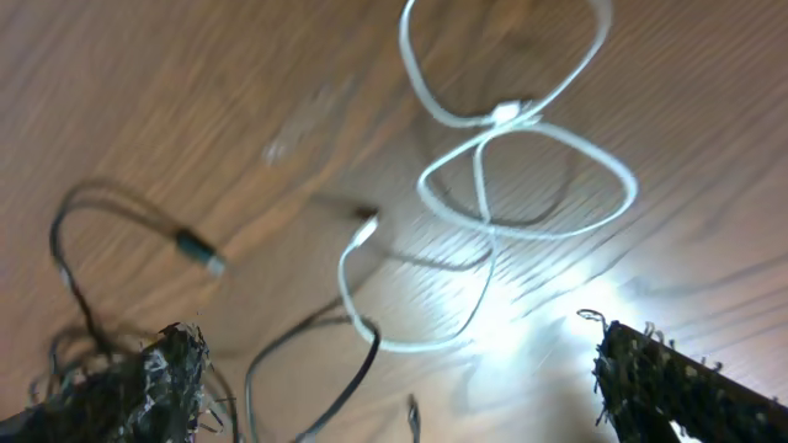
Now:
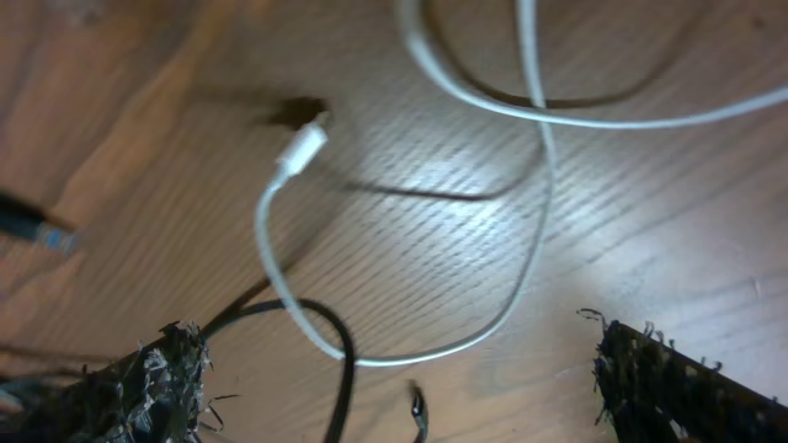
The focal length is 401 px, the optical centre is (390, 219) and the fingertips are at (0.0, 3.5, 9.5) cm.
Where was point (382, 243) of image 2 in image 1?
[400, 289]
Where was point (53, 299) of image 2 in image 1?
[198, 303]
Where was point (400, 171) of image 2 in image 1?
[414, 249]
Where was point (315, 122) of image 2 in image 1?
[372, 218]
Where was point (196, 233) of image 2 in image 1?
[296, 271]
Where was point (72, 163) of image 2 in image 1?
[241, 226]
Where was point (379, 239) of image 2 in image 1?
[399, 287]
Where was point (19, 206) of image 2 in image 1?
[205, 244]
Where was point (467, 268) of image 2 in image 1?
[447, 314]
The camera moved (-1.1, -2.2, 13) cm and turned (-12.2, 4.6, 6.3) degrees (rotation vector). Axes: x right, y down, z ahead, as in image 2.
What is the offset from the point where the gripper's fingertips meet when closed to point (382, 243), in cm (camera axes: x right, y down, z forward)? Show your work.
Match in image 1: (400, 289)
Lens distortion: small
With the camera's turn undone = (400, 289) rotated by (12.2, -4.6, -6.3) degrees = (371, 203)
Shift in y = 203 - 243 = -40 px
Pixels from centre = 203 - 219 = -16 px
Depth = (focal length · move down - pixels from centre · move ahead) / shift = (401 · (-2.2) - (-16) · 13) / (-40) = (-882.2 - (-208)) / (-40) = -674.2 / (-40) = 16.9 cm
Right of the camera = (x - centre x) · depth / focal length = (382 - 390) · 16.9 / 401 = -0.3 cm
Down from the camera = (y - centre y) · depth / focal length = (243 - 219) · 16.9 / 401 = 1.0 cm
From the fingertips = (right, down, depth) - fingertips = (-0.3, 1.0, 16.9) - (0.0, 3.5, 9.5) = (-0.3, -2.5, 7.4) cm
Is that point where the fingertips would close? no
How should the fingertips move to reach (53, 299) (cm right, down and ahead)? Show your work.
Match in image 1: (198, 303)
Lens distortion: small
With the camera's turn undone = (198, 303) rotated by (12.2, -4.6, -6.3) degrees = (169, 241)
Shift in x = 169 - 53 = 116 px
Pixels from centre = 169 - 390 = -221 px
Depth = (focal length · move right - pixels from centre · move ahead) / shift = (401 · (-1.1) - (-221) · 13) / 116 = (-441.1 - (-2873)) / 116 = 2431.9 / 116 = 21.0 cm
Right of the camera ≈ -17.9 cm
Down from the camera ≈ 4.2 cm
From the fingertips = (right, down, depth) - fingertips = (-17.9, 4.2, 21.0) - (0.0, 3.5, 9.5) = (-17.9, 0.7, 11.5) cm
Is that point where the fingertips would close? no
